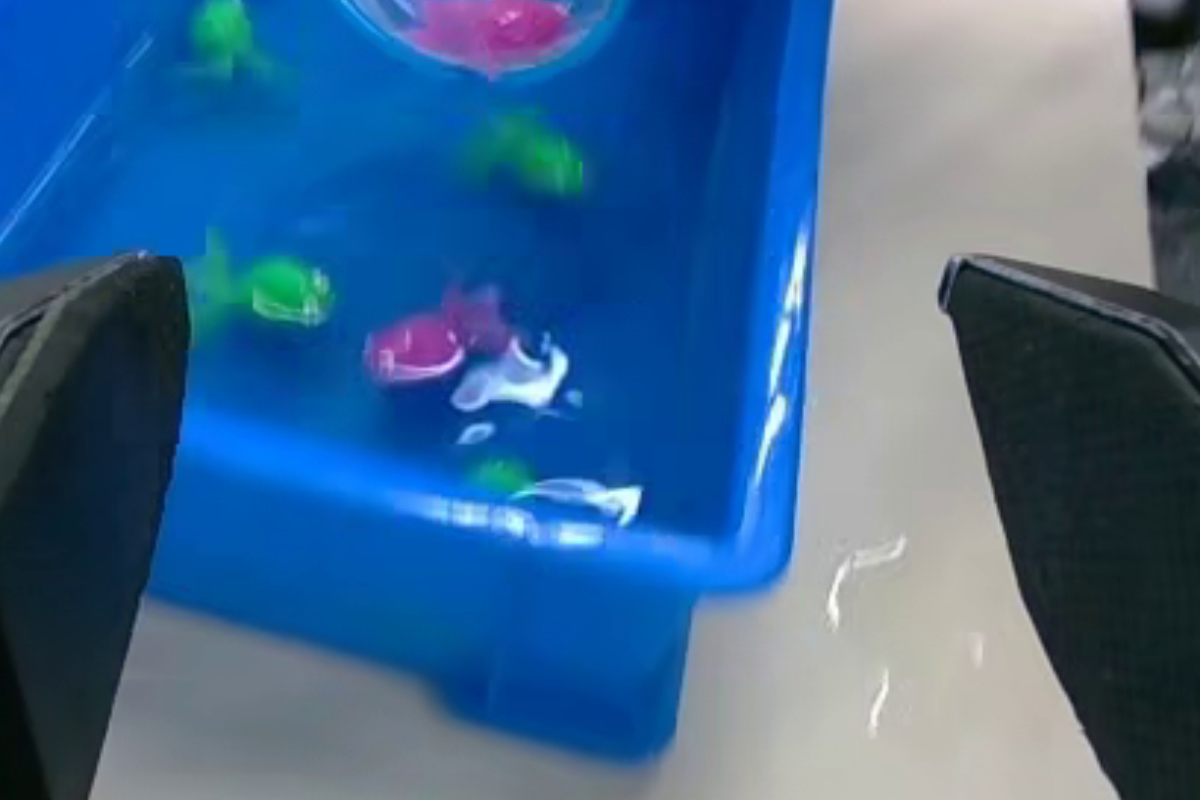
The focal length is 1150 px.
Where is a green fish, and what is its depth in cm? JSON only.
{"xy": [519, 145], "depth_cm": 28.8}
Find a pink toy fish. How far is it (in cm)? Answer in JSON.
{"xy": [425, 348], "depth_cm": 24.6}
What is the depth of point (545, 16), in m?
0.26
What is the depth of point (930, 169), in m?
0.34
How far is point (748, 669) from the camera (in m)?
0.22
